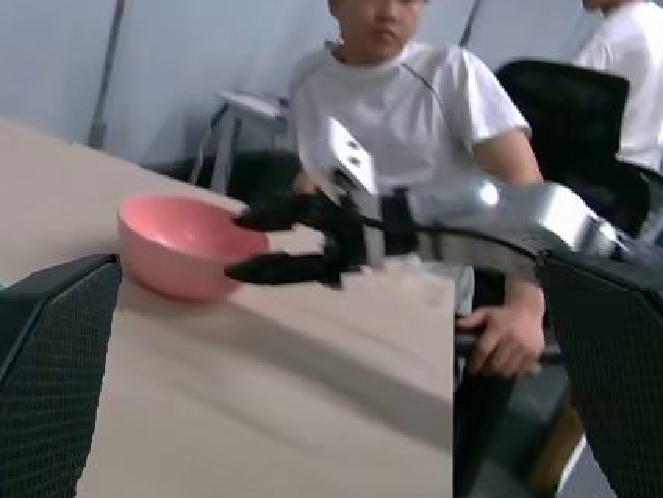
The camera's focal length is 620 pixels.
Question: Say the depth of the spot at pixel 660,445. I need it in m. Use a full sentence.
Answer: The estimated depth of the spot at pixel 660,445 from the camera is 0.076 m.

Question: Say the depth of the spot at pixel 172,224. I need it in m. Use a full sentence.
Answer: The estimated depth of the spot at pixel 172,224 from the camera is 0.584 m.

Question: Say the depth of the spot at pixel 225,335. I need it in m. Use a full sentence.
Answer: The estimated depth of the spot at pixel 225,335 from the camera is 0.479 m.

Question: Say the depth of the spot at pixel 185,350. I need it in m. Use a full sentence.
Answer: The estimated depth of the spot at pixel 185,350 from the camera is 0.445 m.

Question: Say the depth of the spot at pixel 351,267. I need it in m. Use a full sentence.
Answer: The estimated depth of the spot at pixel 351,267 from the camera is 0.458 m.

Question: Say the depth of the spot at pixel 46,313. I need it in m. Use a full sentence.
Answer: The estimated depth of the spot at pixel 46,313 from the camera is 0.072 m.

